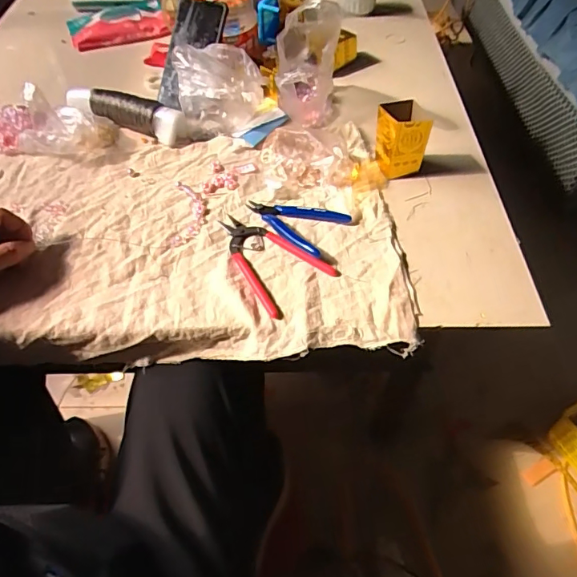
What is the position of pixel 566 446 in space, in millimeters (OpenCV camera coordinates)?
(510, 289, 861)

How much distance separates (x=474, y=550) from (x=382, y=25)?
93.2cm

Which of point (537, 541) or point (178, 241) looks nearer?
point (178, 241)

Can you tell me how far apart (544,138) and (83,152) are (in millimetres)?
1203

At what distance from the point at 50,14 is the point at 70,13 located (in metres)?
0.04

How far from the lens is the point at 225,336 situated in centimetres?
48.6

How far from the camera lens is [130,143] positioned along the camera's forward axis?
25.89 inches

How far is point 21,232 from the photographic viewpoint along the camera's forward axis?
50.1cm

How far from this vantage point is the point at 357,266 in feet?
1.70

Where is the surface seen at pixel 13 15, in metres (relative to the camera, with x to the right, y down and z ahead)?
(-0.487, -0.484, 0.834)

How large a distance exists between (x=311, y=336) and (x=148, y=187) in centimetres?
29.3

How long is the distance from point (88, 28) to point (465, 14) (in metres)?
1.76

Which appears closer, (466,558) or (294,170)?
(294,170)

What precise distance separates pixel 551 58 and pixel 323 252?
1006mm

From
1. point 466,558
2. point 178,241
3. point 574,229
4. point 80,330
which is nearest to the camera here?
point 80,330

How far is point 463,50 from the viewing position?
1.83 metres

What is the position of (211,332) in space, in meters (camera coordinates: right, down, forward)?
(-0.077, 0.045, 0.480)

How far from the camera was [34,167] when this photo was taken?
0.62 metres

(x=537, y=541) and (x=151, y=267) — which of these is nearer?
(x=151, y=267)

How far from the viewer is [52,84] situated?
82.8 centimetres

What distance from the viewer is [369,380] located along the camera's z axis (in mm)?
904

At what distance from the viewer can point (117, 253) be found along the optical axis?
531 millimetres

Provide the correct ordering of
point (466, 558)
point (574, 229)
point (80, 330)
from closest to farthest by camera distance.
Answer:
point (80, 330)
point (466, 558)
point (574, 229)
